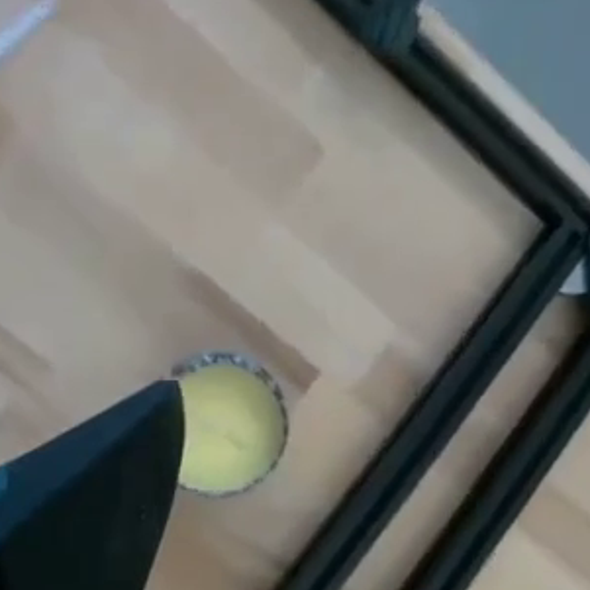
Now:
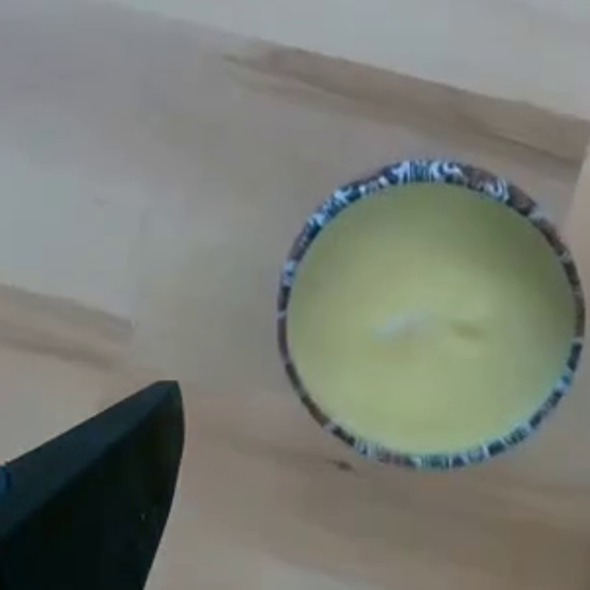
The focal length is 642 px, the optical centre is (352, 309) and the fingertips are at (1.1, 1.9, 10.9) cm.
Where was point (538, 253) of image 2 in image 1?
[275, 417]
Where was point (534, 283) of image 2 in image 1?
[270, 430]
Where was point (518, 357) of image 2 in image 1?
[251, 460]
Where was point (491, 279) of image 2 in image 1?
[254, 424]
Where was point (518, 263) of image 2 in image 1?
[269, 420]
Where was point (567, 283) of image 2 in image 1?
[282, 433]
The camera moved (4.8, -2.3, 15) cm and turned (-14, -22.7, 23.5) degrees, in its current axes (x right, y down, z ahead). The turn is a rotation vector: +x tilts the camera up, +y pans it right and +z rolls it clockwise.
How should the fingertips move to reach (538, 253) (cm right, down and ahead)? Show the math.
Same point in image 1: (275, 417)
Lens distortion: small, but the shift is too small to rely on once the turn is undone
Depth ≈ 11.9 cm
Right of the camera = (x - centre x) × depth / focal length = (538 - 352) × 11.9 / 642 = 3.4 cm
Down from the camera = (y - centre y) × depth / focal length = (253 - 309) × 11.9 / 642 = -1.0 cm
Offset = (right, down, depth) - fingertips = (3.4, -1.0, 11.9) - (1.1, 1.9, 10.9) = (2.3, -2.9, 1.0) cm
Is that point where the fingertips would close? no
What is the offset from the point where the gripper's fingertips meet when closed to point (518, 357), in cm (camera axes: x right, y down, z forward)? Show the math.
Same point in image 1: (251, 460)
Lens distortion: small
Without the rotation = (251, 460) rotated by (14, 22.7, -23.5) degrees = (540, 280)
Shift in y = 280 - 357 = -77 px
Pixels from centre = 280 - 309 = -29 px
Depth = (focal length × move down - pixels from centre × move ahead) / shift = (642 × (-2.3) - (-29) × 15) / (-77) = (-1476.6 - (-435)) / (-77) = -1041.6 / (-77) = 13.5 cm
Right of the camera = (x - centre x) × depth / focal length = (518 - 352) × 13.5 / 642 = 3.5 cm
Down from the camera = (y - centre y) × depth / focal length = (357 - 309) × 13.5 / 642 = 1.0 cm
Offset = (right, down, depth) - fingertips = (3.5, 1.0, 13.5) - (1.1, 1.9, 10.9) = (2.4, -0.9, 2.6) cm
Is that point where the fingertips would close? no
